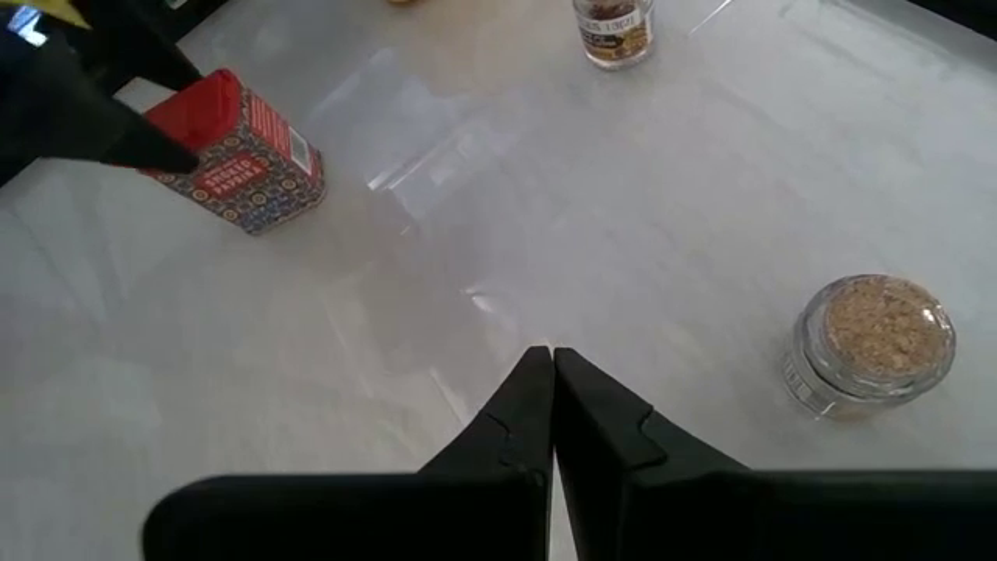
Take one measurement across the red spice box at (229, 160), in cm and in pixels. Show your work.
Real size ≈ 6.9 cm
Opposite edges: (194, 200), (274, 111)
Apparent size = √((274 - 194)² + (200 - 111)²) = 120 px
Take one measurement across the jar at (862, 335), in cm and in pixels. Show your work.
Real size ≈ 4.1 cm
Opposite edges: (842, 280), (888, 407)
Apparent size = √((888 - 842)² + (407 - 280)²) = 135 px
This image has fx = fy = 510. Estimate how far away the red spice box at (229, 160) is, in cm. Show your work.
Depth = focal length × real size / apparent size = 510 × 6.9 / 120 = 29.3 cm
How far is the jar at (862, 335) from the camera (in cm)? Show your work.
Depth = focal length × real size / apparent size = 510 × 4.1 / 135 = 15.5 cm
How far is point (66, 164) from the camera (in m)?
0.47
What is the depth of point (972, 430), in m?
0.18
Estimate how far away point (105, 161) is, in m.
0.22
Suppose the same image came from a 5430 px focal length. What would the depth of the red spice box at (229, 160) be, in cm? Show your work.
Depth = focal length × real size / apparent size = 5430 × 6.9 / 120 = 312.2 cm
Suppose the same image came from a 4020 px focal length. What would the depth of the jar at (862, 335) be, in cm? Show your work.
Depth = focal length × real size / apparent size = 4020 × 4.1 / 135 = 122.1 cm
